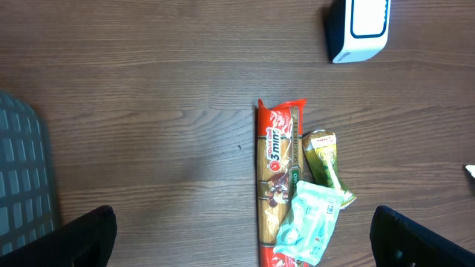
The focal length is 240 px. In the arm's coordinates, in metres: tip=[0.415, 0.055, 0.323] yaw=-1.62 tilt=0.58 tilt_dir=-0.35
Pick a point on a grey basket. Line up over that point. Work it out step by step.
Grey basket: at (30, 218)
Where the gripper would land: (200, 171)
Gap right in the picture ≈ -0.204 m
Gap up in the picture ≈ -0.051 m
Picture right, in the arm's axes = (cos(yaw), sin(yaw)) = (cos(-1.62), sin(-1.62)) = (-0.049, -0.999)
Picture up, in the arm's axes = (-sin(yaw), cos(yaw)) = (0.999, -0.049)
Move = gap right * picture right + gap up * picture up = -0.204 * (-0.049, -0.999) + (-0.051) * (0.999, -0.049) = (-0.041, 0.206) m
Target = tip + move = (0.415, 0.055) + (-0.041, 0.206) = (0.374, 0.261) m
Length of the move = sqrt((-0.041)^2 + 0.206^2) = 0.210 m
Lined up to begin with (within 0.02 m)? 0.210 >= 0.02, so no
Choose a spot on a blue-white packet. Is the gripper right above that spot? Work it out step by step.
Blue-white packet: at (307, 226)
Where the gripper would land: (200, 171)
Gap right in the picture ≈ 0.169 m
Gap up in the picture ≈ -0.083 m
Picture right, in the arm's axes = (cos(yaw), sin(yaw)) = (cos(-1.62), sin(-1.62)) = (-0.049, -0.999)
Picture up, in the arm's axes = (-sin(yaw), cos(yaw)) = (0.999, -0.049)
Move = gap right * picture right + gap up * picture up = 0.169 * (-0.049, -0.999) + (-0.083) * (0.999, -0.049) = (-0.091, -0.165) m
Target = tip + move = (0.415, 0.055) + (-0.091, -0.165) = (0.324, -0.110) m
Length of the move = sqrt((-0.091)^2 + (-0.165)^2) = 0.188 m
Lined up (within 0.02 m)? 0.188 >= 0.02, so no
